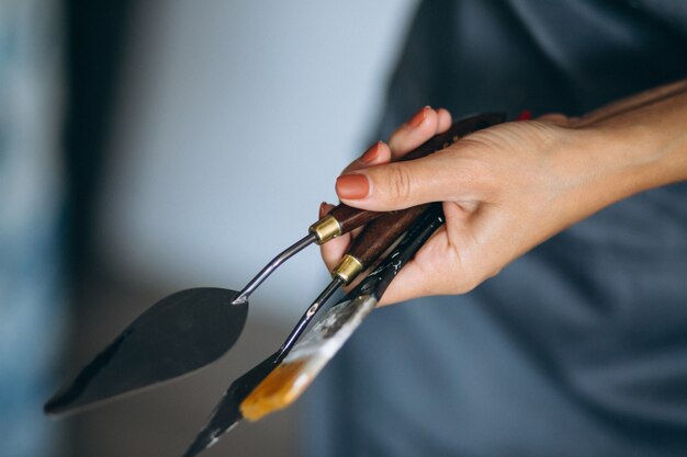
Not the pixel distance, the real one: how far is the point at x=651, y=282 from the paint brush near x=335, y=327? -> around 20.0 cm
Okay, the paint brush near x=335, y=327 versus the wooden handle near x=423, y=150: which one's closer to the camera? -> the paint brush
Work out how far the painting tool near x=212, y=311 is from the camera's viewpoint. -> around 37.2 cm
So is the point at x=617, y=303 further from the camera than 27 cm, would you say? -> yes
